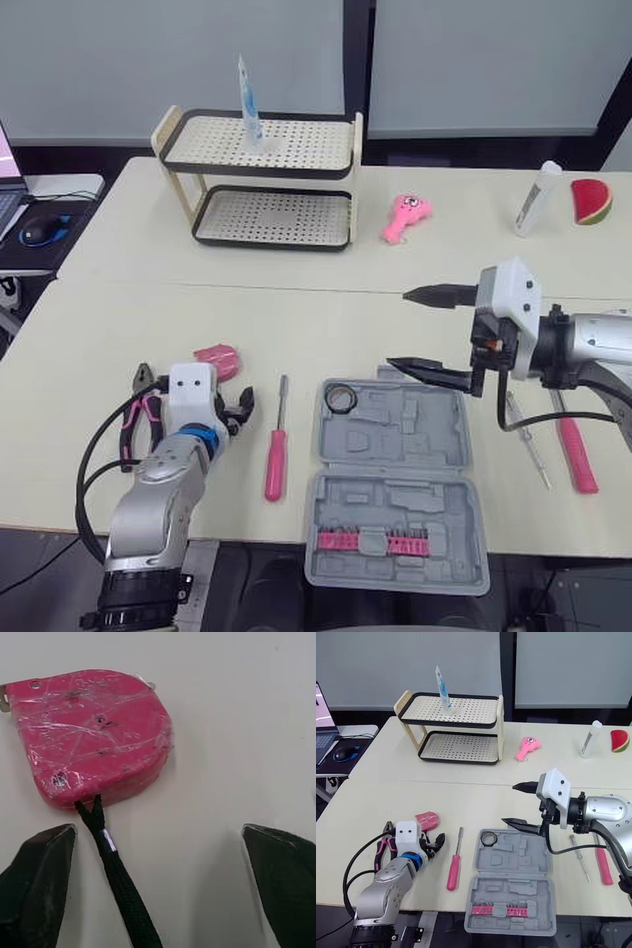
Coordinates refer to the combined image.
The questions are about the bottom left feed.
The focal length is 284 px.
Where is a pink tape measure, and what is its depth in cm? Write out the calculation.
Pixel: (92, 733)
Edge pixels: (25, 750), (171, 725)
Size in pixels = √((171 - 25)² + (750 - 725)²) = 148 px
Physical size ≈ 5.5 cm
Distance = focal length · physical size / size in pixels = 284 · 5.5 / 148 = 10.6 cm
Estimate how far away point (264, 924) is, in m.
0.091
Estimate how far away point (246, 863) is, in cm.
10.1
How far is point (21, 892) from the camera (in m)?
0.063
